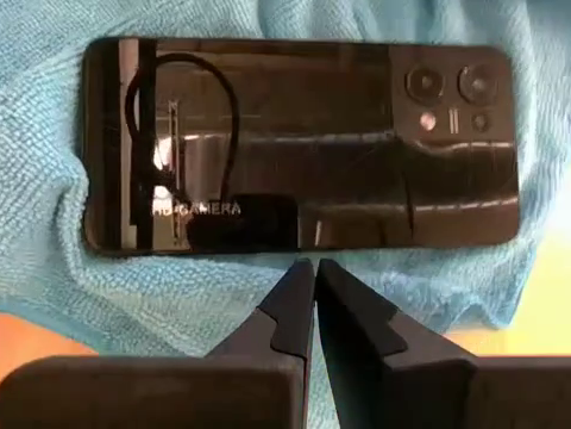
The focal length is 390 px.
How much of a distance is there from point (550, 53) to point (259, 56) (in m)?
0.12

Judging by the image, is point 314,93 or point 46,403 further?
point 314,93

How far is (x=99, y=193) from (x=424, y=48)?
0.12 m

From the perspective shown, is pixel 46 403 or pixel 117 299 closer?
pixel 46 403

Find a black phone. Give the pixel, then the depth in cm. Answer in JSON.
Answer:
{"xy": [300, 143], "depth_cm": 12.9}

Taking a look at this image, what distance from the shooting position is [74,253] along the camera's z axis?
120mm

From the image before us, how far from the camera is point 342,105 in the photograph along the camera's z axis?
13.2 cm

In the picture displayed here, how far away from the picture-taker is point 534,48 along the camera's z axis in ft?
0.50

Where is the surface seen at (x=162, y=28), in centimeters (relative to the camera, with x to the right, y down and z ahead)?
(-4.2, -6.4, 13.2)

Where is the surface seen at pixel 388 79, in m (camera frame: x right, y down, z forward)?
(0.036, -0.048, 0.136)

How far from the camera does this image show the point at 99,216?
0.393ft

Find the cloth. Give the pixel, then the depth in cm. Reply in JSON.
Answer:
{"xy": [16, 155], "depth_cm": 11.7}

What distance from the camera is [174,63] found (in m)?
0.12

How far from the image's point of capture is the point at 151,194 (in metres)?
0.12

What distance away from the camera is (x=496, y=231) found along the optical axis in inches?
5.21

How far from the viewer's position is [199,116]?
0.12 m

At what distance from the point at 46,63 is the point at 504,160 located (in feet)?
0.53

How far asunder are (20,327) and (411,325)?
12.8 centimetres
